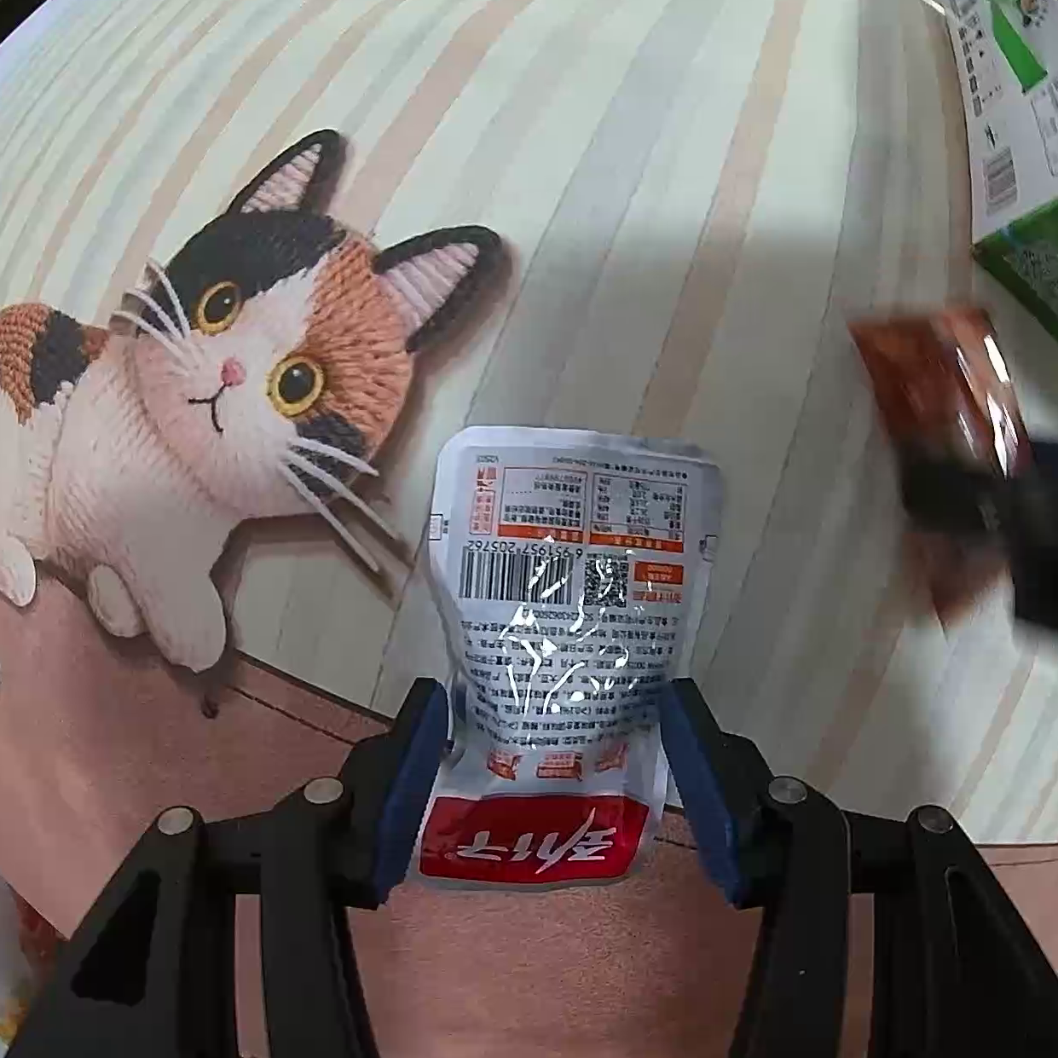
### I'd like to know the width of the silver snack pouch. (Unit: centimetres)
5.4 cm

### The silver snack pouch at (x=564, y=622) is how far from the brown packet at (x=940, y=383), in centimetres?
11.7 cm

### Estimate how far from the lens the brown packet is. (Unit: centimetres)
10.5 cm

